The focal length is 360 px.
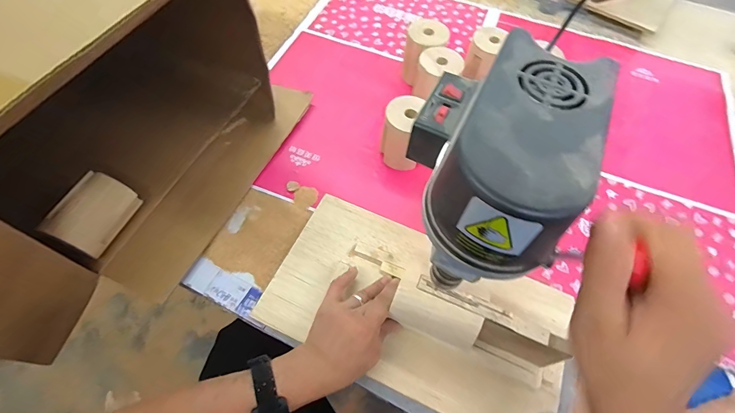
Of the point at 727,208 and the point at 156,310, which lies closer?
the point at 727,208

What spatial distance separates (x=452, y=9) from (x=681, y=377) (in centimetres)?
89.3

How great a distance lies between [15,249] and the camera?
36.8 centimetres

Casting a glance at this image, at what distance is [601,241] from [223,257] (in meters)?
0.473

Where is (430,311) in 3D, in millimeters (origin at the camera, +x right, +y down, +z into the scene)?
(70, 118, 400)

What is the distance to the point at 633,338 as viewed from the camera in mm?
193

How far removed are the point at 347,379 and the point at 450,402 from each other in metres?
0.141

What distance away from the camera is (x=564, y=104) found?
0.744 ft

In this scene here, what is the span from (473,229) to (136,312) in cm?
121.4

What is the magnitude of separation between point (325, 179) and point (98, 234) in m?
0.333

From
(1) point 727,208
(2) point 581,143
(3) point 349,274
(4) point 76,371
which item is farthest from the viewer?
(4) point 76,371

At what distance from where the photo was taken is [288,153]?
629mm

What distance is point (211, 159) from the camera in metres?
0.616

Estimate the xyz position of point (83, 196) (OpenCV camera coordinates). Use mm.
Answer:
(-382, -14, 482)

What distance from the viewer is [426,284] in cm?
40.5

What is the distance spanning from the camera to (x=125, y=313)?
108.9 centimetres

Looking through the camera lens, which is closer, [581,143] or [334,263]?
[581,143]

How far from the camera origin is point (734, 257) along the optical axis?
0.564 meters

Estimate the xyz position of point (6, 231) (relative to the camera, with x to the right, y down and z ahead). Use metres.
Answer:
(-0.359, 0.024, 0.356)

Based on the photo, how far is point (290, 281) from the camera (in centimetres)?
48.8

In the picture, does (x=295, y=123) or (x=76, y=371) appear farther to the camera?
(x=76, y=371)

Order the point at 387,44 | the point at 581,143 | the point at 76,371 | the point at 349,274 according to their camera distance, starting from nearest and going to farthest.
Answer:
the point at 581,143 → the point at 349,274 → the point at 387,44 → the point at 76,371

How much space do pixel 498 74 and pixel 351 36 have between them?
65.5 centimetres
